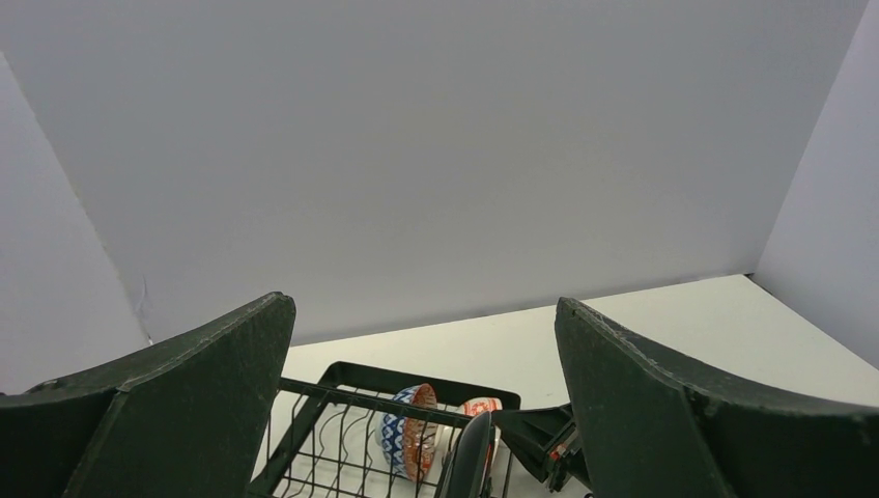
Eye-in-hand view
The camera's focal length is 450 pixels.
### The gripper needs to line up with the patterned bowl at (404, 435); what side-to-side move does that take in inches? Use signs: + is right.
-1.3

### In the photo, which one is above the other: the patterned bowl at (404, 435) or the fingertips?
the fingertips

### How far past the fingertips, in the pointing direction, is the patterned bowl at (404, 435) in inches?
3.5

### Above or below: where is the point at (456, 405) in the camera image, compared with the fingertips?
below

